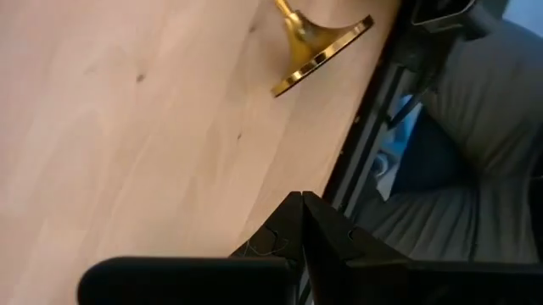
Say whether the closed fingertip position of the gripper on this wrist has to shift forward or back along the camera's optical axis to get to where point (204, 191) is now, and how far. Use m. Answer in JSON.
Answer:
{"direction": "forward", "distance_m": 0.078}

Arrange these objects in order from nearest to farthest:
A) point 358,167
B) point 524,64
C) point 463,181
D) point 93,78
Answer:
1. point 93,78
2. point 358,167
3. point 524,64
4. point 463,181

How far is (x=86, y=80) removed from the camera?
159mm

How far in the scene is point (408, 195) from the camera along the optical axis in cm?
66.8

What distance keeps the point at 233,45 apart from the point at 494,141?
0.654 m

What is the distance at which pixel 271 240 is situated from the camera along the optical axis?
6.6 centimetres

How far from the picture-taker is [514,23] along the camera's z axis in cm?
52.0

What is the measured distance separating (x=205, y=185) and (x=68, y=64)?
106mm

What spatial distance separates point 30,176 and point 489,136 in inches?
29.67

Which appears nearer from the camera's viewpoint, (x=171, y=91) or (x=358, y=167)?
(x=171, y=91)

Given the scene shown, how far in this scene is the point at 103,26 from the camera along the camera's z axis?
0.516 ft

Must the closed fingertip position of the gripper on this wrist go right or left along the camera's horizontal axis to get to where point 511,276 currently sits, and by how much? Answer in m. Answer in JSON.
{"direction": "right", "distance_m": 0.020}

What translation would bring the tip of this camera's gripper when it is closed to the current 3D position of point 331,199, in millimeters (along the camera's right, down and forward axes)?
(35, 16, 106)

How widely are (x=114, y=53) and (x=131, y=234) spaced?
0.372ft

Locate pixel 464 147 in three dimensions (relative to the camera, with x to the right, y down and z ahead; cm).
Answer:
(45.0, -1.8, 64.4)

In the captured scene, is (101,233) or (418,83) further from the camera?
(418,83)

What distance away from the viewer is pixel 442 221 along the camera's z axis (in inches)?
23.09

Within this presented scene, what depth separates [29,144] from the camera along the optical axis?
0.156 m

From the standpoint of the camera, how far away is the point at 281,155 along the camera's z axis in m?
0.200

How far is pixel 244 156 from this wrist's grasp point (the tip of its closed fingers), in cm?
9.0

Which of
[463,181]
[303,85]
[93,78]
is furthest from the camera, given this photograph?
[463,181]

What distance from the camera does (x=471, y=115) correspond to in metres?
0.591

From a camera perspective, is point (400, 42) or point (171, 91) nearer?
point (171, 91)

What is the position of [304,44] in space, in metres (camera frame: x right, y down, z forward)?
(0.018, -0.066, 0.163)

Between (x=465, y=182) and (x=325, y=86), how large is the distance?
2.005 ft

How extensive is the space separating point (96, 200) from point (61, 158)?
0.032 m

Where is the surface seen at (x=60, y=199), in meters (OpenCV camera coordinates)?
(-0.129, 0.027, 0.165)
